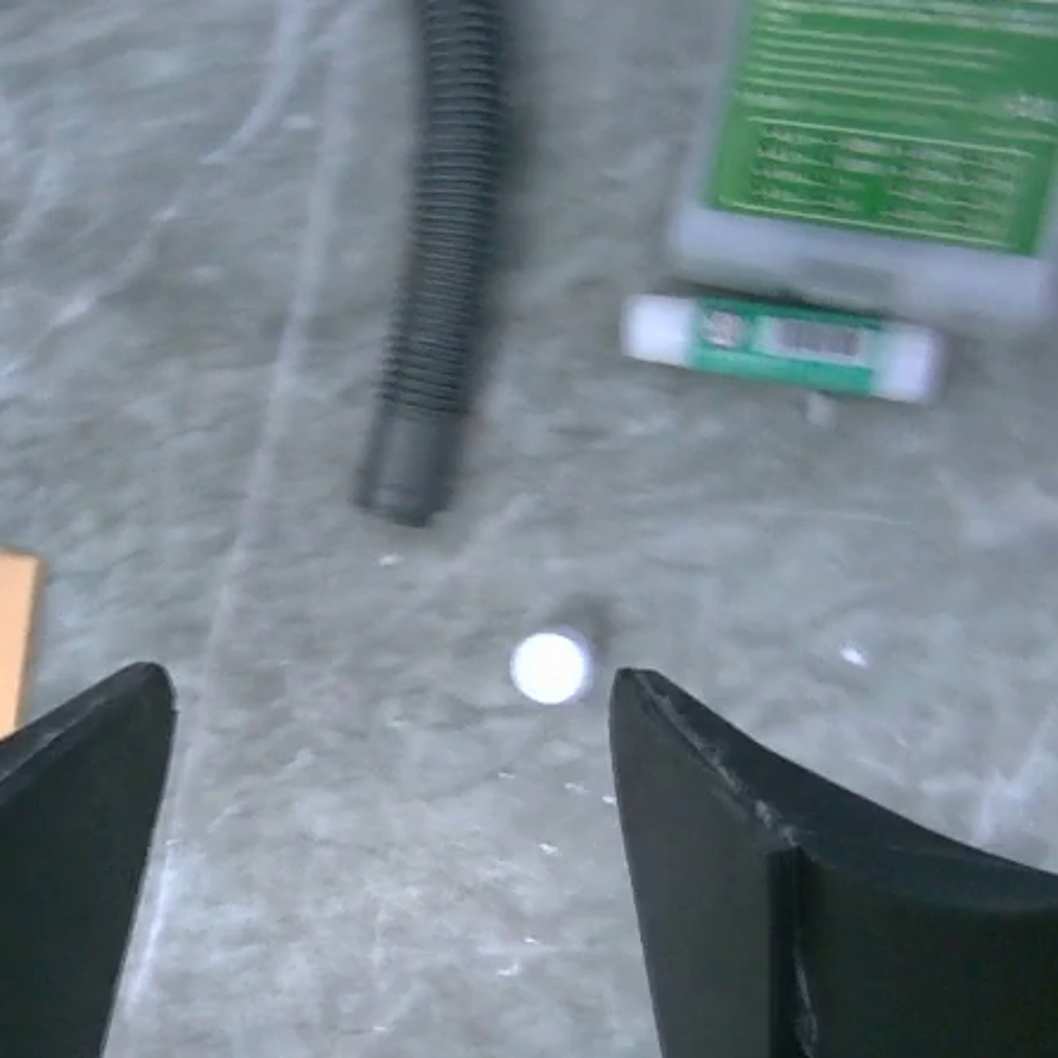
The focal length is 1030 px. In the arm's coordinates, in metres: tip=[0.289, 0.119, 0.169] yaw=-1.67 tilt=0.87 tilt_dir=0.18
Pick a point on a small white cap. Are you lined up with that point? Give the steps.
Small white cap: pixel (549, 658)
Where the gripper would land if it went straight down: (589, 599)
Offset right in the picture ≈ -0.008 m
Offset up in the picture ≈ -0.015 m
Picture right, in the arm's axes = (cos(yaw), sin(yaw)) = (cos(-1.67), sin(-1.67)) = (-0.099, -0.995)
Picture up, in the arm's axes = (-sin(yaw), cos(yaw)) = (0.995, -0.099)
Move = offset right · picture right + offset up · picture up = -0.008 · (-0.099, -0.995) + (-0.015) · (0.995, -0.099) = (-0.014, 0.009) m
Goal = tip + move = (0.289, 0.119) + (-0.014, 0.009) = (0.275, 0.128) m
Distance to move = √((-0.014)² + 0.009²) = 0.017 m
Lined up (within 0.02 m)? 0.017 < 0.02, so yes
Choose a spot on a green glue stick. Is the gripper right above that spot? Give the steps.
Green glue stick: pixel (829, 349)
Where the gripper would land if it went straight down: (589, 599)
Offset right in the picture ≈ 0.064 m
Offset up in the picture ≈ 0.066 m
Picture right, in the arm's axes = (cos(yaw), sin(yaw)) = (cos(-1.67), sin(-1.67)) = (-0.099, -0.995)
Picture up, in the arm's axes = (-sin(yaw), cos(yaw)) = (0.995, -0.099)
Move = offset right · picture right + offset up · picture up = 0.064 · (-0.099, -0.995) + 0.066 · (0.995, -0.099) = (0.059, -0.070) m
Goal = tip + move = (0.289, 0.119) + (0.059, -0.070) = (0.348, 0.049) m
Distance to move = √(0.059² + (-0.070)²) = 0.092 m
Lined up (within 0.02 m)? 0.092 ≥ 0.02, so no
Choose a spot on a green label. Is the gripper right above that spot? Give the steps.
Green label: pixel (904, 100)
Where the gripper would land if it went straight down: (589, 599)
Offset right in the picture ≈ 0.078 m
Offset up in the picture ≈ 0.116 m
Picture right, in the arm's axes = (cos(yaw), sin(yaw)) = (cos(-1.67), sin(-1.67)) = (-0.099, -0.995)
Picture up, in the arm's axes = (-sin(yaw), cos(yaw)) = (0.995, -0.099)
Move = offset right · picture right + offset up · picture up = 0.078 · (-0.099, -0.995) + 0.116 · (0.995, -0.099) = (0.108, -0.089) m
Goal = tip + move = (0.289, 0.119) + (0.108, -0.089) = (0.397, 0.030) m
Distance to move = √(0.108² + (-0.089)²) = 0.140 m
Lined up (within 0.02 m)? 0.140 ≥ 0.02, so no
